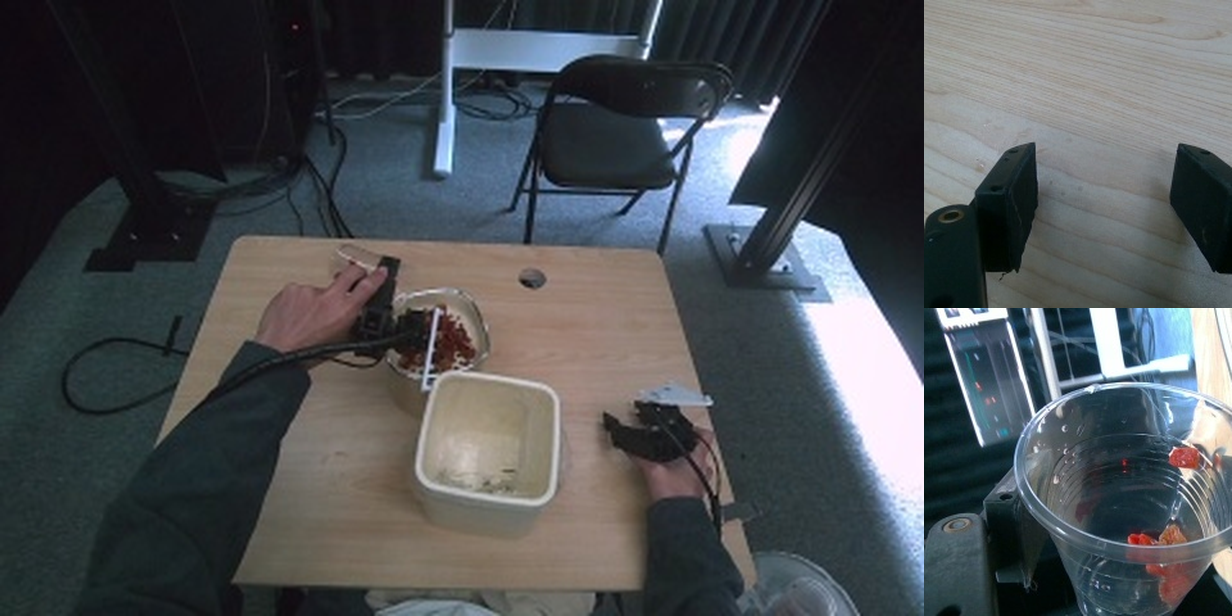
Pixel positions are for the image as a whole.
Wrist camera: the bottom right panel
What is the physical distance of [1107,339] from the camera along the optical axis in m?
1.756

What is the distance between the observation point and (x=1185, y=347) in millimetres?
1501

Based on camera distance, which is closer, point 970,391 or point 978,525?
point 978,525

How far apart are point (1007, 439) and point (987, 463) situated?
426 millimetres

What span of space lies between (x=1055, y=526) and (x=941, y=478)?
2263mm

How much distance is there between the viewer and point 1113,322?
5.707 ft

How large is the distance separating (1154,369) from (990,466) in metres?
1.345

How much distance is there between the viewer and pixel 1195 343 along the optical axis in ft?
1.251

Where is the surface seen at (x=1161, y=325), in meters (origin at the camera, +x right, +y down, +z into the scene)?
(0.525, -0.854, 1.687)

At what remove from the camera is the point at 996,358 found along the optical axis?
1.710 metres

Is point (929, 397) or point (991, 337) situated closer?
point (991, 337)

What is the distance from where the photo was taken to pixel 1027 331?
5.712 ft

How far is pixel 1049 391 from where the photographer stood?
4.853 feet

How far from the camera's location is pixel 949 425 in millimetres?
2025

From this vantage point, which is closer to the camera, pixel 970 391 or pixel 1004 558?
pixel 1004 558

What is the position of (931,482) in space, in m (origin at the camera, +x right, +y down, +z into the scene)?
(-1.044, 0.143, 2.109)

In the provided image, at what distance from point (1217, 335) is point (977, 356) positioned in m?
1.635
